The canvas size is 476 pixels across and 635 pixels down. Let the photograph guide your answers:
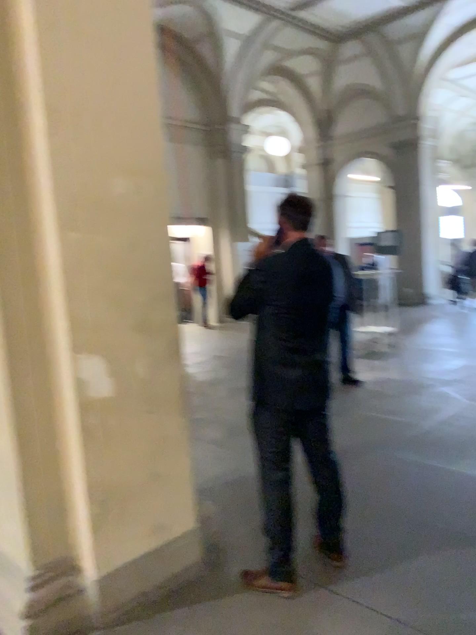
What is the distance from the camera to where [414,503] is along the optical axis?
3113 millimetres

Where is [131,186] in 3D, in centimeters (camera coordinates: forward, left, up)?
(231, 47, 57)

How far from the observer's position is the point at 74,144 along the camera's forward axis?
2.12 meters

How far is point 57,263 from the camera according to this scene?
2092mm

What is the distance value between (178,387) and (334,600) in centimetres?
116

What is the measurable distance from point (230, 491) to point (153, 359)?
1.44 meters

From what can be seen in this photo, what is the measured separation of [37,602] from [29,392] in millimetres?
856

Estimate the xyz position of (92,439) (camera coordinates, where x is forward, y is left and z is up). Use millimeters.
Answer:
(2203, 614, -514)

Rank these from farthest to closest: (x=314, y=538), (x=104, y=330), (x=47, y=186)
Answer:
(x=314, y=538), (x=104, y=330), (x=47, y=186)

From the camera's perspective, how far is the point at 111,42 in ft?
7.31

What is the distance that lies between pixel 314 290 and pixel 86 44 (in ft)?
4.53

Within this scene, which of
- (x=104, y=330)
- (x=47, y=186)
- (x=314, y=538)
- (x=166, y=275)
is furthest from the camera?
(x=314, y=538)

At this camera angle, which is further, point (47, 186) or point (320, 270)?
point (320, 270)

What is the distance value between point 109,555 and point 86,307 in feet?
3.51

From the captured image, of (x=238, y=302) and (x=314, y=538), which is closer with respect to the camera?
(x=238, y=302)

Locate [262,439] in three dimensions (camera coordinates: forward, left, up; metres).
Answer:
(2.33, -0.11, -0.54)

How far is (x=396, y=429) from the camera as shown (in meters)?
4.39

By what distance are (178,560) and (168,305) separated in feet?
4.03

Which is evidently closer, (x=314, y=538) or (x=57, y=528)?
(x=57, y=528)

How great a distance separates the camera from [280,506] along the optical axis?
234 cm

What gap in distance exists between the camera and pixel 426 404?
16.2ft

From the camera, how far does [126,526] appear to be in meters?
2.33

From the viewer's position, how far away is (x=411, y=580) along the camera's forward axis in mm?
2398
